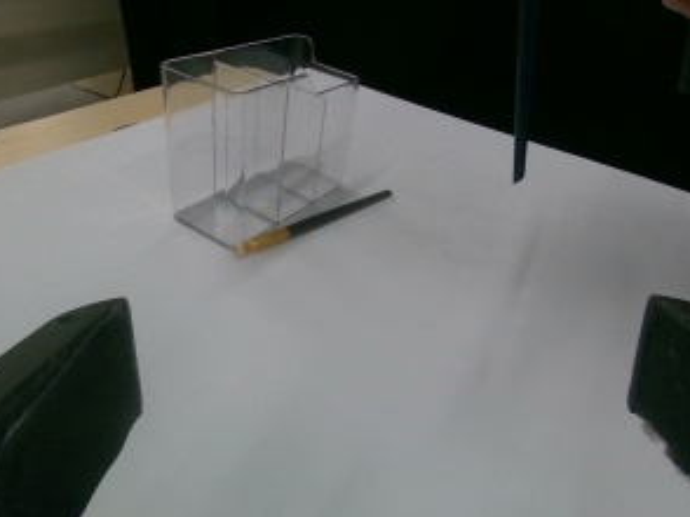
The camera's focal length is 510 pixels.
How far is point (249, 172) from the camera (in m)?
0.29
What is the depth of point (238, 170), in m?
0.29
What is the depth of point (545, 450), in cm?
23.7
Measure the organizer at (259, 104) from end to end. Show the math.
Actual size ~ 12.1 cm
Opposite edges: (256, 43), (272, 226)
Apparent size = sqrt((272 - 256)**2 + (226 - 43)**2) = 184 px
